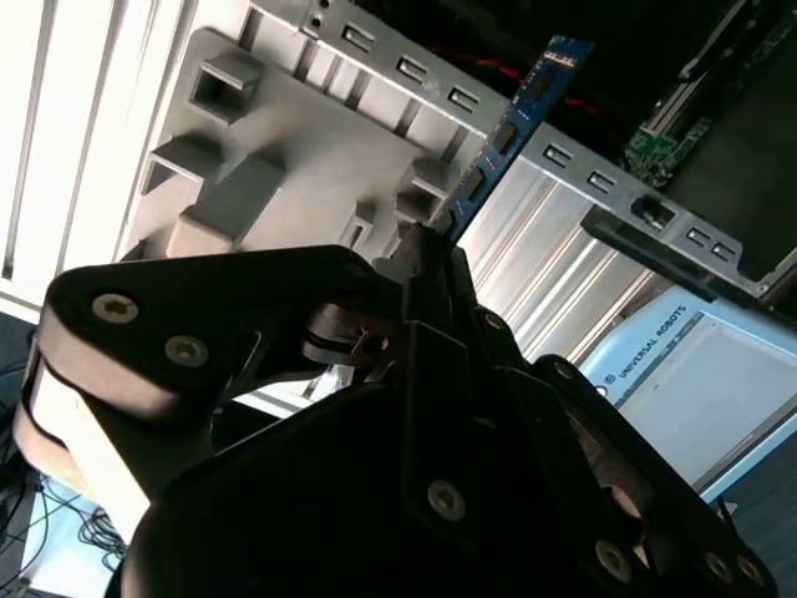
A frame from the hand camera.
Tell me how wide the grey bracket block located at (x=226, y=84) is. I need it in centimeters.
3.8 centimeters
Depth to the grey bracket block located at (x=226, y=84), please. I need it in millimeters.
319 millimeters
